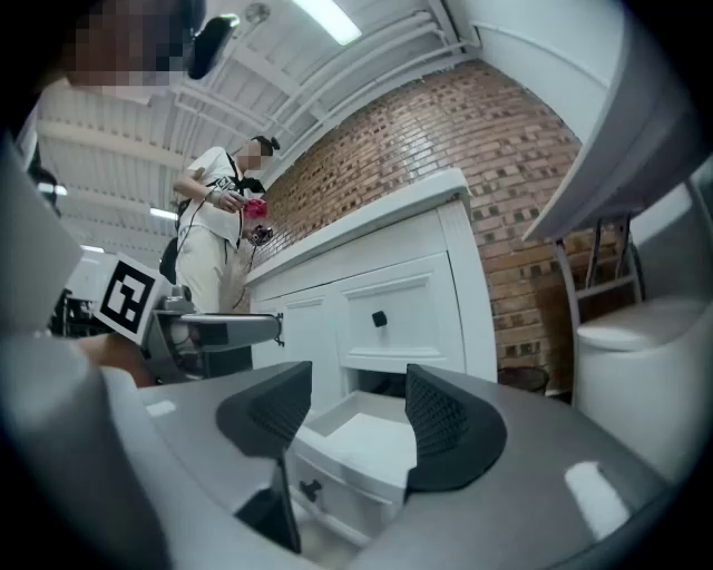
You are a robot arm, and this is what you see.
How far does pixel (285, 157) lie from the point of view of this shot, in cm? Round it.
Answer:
183 cm
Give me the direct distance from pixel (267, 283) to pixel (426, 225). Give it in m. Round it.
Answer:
0.67 m
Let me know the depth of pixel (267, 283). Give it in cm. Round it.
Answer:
70 cm
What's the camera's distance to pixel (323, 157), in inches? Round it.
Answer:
55 in
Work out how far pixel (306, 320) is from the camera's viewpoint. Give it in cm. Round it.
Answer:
51 cm
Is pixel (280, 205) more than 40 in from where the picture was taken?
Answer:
yes
